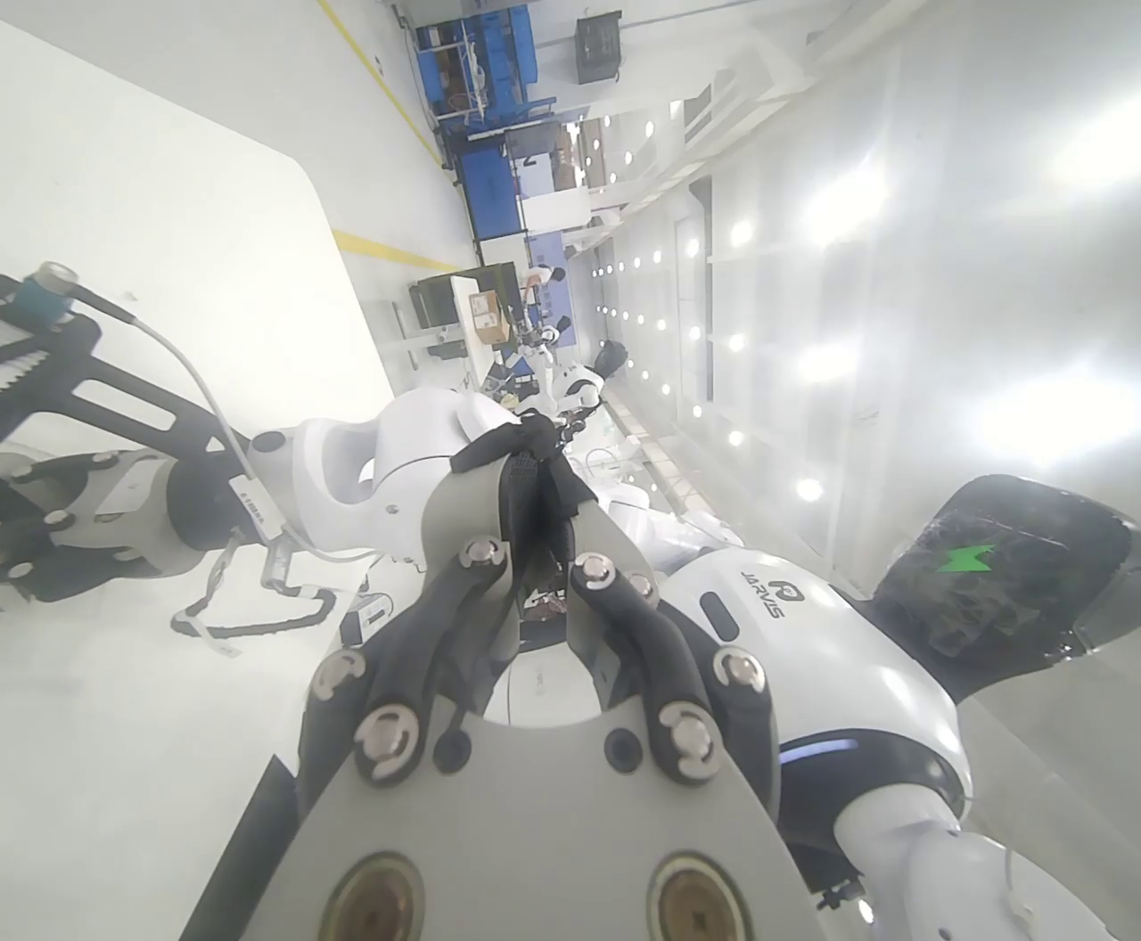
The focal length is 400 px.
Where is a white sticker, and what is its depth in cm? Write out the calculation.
Pixel: (263, 511)
Endpoints: (241, 475), (277, 536)
Size in the image = √((277 − 241)² + (536 − 475)²) = 71 px
Physical size ≈ 3.4 cm
Distance from the camera = focal length × physical size ÷ size in the image = 400 × 3.4 ÷ 71 = 19.2 cm
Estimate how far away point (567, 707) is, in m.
0.44
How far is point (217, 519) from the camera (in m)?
0.21
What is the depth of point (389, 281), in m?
2.74
